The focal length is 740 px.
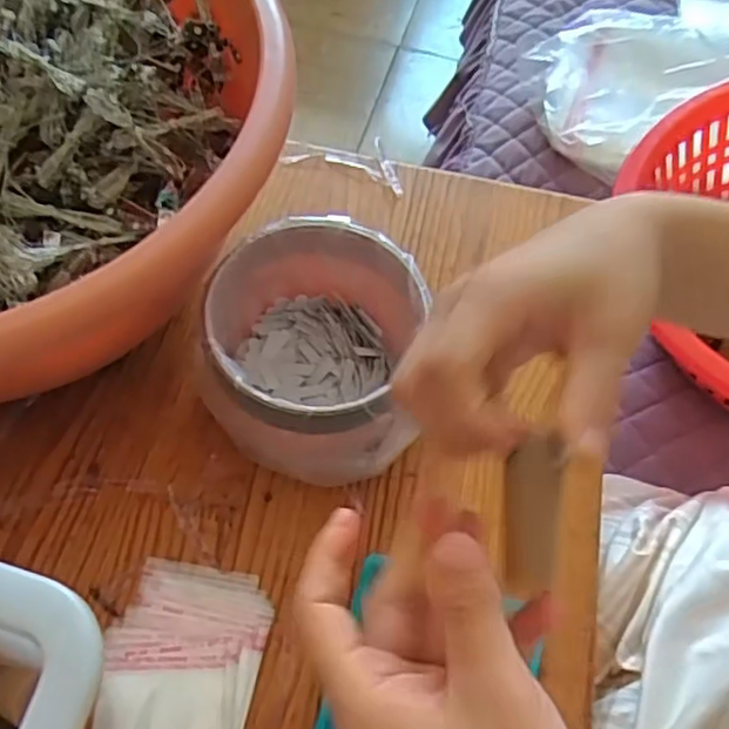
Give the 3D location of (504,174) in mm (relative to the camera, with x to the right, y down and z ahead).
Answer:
(128, -177, 692)

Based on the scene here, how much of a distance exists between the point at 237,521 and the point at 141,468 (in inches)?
2.44

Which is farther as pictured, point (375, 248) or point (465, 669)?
point (375, 248)

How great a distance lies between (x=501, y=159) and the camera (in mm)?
696

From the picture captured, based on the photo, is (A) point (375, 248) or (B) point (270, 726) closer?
(B) point (270, 726)

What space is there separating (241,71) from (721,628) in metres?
0.397

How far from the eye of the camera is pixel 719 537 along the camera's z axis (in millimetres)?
436

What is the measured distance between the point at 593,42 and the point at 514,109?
0.287 ft

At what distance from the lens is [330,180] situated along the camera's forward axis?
0.523m

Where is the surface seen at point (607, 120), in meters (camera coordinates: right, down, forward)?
(0.215, -0.218, 0.670)

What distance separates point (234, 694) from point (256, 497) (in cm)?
10.0

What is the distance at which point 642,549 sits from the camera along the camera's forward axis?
427 mm

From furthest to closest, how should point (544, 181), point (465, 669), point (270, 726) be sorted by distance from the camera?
point (544, 181) → point (270, 726) → point (465, 669)

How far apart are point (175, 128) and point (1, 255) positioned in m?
0.116

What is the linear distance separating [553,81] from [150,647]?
598mm

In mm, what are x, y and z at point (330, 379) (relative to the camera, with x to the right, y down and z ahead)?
(-20, 8, 421)

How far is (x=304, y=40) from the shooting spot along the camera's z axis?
4.628ft

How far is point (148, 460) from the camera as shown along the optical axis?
0.408m

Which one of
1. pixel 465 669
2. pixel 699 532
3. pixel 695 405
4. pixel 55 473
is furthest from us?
pixel 695 405

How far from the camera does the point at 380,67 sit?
1445mm

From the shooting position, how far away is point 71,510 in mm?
389

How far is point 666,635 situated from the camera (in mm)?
385

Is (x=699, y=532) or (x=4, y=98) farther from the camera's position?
(x=699, y=532)
